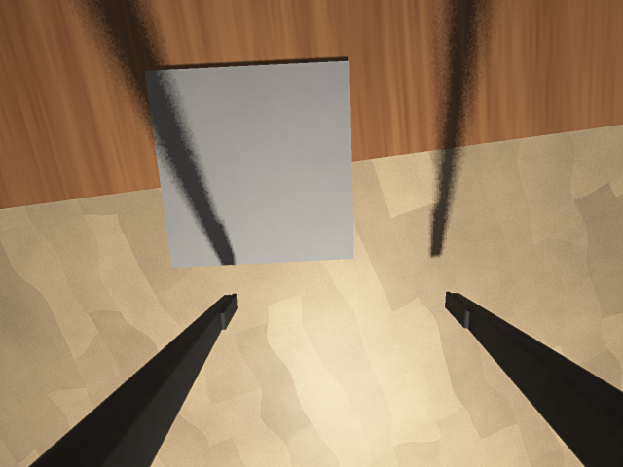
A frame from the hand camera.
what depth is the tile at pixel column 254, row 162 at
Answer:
~142 mm
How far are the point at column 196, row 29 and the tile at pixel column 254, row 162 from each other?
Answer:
~59 mm
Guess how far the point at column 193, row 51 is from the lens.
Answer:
~136 mm
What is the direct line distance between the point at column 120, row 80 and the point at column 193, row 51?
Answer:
~34 mm
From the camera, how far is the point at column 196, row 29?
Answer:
~134 mm
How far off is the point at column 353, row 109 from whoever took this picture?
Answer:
~141 mm
